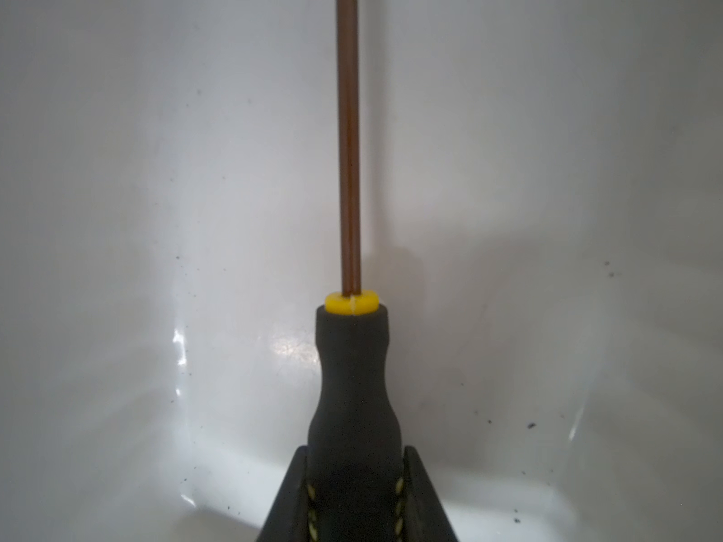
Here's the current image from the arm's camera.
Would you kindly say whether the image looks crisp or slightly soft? Slightly soft
Compute the depth of the spot at pixel <341, 498> in camera coordinates. In cm, please. No need to be exact. Close to 7 cm.
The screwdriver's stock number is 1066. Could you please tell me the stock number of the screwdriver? 1066
Along the viewing direction, how far away is the spot at pixel <692, 102>? In cm, please. No need to be exact. That's 7 cm.
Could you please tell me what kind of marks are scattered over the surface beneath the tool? Small dark specks
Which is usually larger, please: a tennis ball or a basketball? A basketball
I need to know which is nearer the camera, the spot at pixel <109, 202> or the spot at pixel <317, 511>. The spot at pixel <317, 511> is closer.
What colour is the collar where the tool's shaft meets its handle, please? The collar is yellow.
depth of the speckled white bin at pixel <133, 235>
In cm, please. No need to be exact. Looks like 9 cm.
